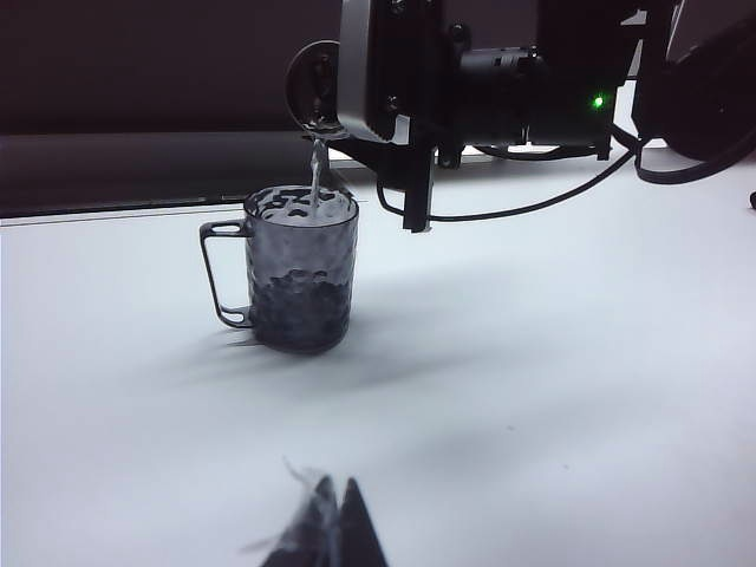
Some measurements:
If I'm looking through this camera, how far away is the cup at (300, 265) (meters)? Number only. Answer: 0.347
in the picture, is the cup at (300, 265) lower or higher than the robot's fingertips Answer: higher
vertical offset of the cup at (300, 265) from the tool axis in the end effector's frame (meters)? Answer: down by 0.078
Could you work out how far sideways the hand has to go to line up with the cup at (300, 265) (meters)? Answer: left by 0.050
